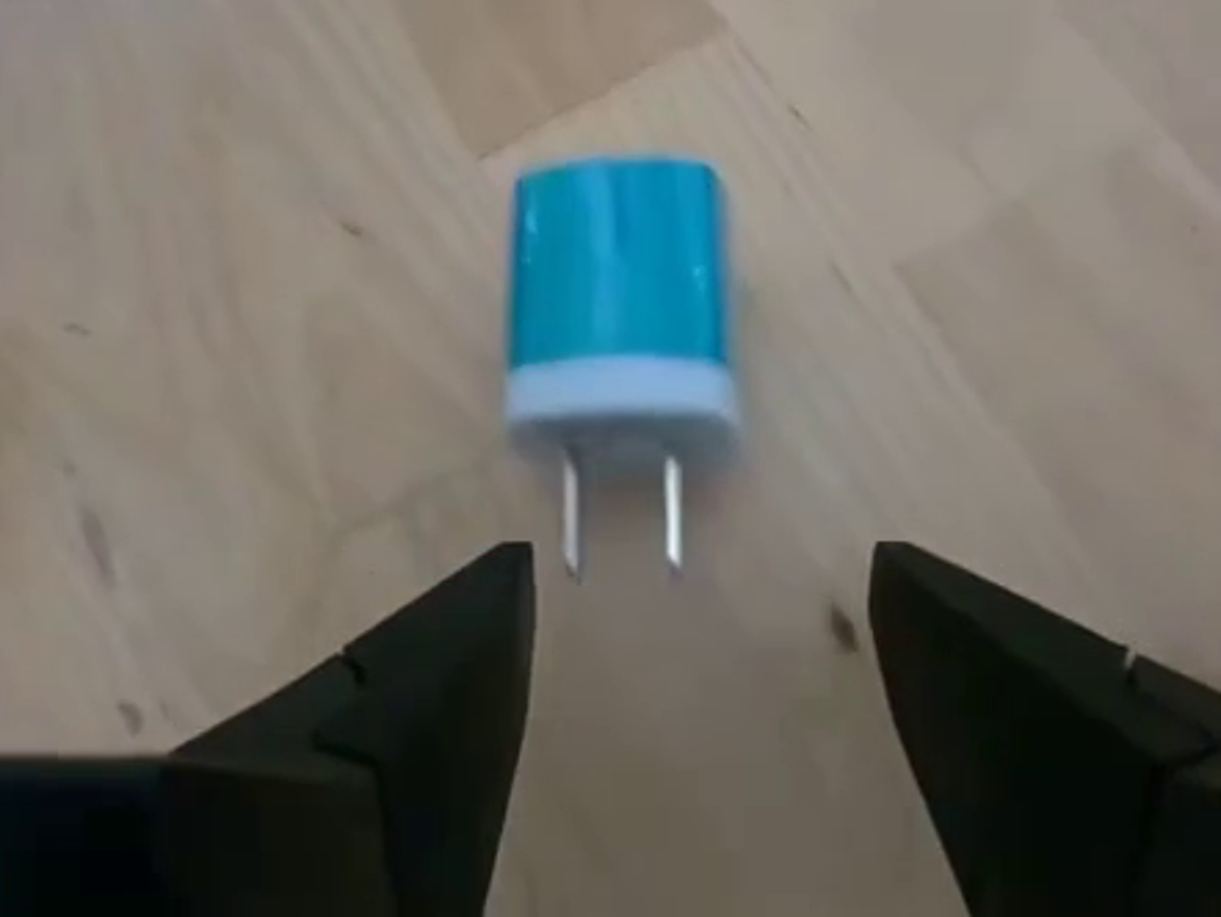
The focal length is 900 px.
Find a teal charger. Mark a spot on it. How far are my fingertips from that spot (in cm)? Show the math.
Where the fingertips would meet: pixel (699, 579), depth ≈ 10.9 cm
Teal charger: pixel (617, 296), depth ≈ 10.7 cm
Ahead = object depth − fingertip depth = 10.7 − 10.9 = -0.2 cm
Right of the fingertips ≈ -1.0 cm
Down from the fingertips ≈ -3.4 cm
Straight-line distance = √(ahead² + right² + down²) = √((-0.2)² + (-1.0)² + (-3.4)²) = 3.5 cm
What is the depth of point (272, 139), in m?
0.16
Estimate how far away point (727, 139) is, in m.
0.14
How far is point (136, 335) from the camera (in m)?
0.15
